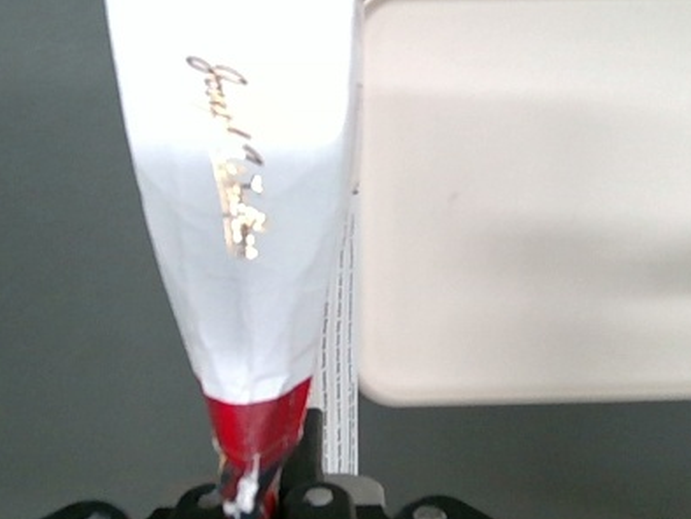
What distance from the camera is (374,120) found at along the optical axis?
0.427m

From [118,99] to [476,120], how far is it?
227 mm

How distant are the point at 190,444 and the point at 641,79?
38.5 cm

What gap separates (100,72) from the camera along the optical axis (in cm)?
41.7

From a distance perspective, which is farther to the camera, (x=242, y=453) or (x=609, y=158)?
(x=609, y=158)

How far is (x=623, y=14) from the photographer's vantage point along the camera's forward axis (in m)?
0.414

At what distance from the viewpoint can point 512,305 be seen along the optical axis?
459mm

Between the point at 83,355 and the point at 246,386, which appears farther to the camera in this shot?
the point at 83,355

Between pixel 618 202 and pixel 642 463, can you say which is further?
pixel 642 463

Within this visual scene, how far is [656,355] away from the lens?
1.539 feet

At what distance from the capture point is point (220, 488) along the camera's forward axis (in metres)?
0.118

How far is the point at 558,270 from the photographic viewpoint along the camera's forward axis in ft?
1.488

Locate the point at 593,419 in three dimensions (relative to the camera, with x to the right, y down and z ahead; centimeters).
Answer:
(17.1, 11.0, 48.0)

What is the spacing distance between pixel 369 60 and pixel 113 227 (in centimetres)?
19.8

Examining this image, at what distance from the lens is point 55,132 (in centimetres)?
42.5

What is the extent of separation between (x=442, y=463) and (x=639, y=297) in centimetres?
17.6

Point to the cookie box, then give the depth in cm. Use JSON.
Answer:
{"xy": [232, 174], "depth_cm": 10.7}

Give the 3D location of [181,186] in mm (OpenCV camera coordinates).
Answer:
(-26, -12, 107)
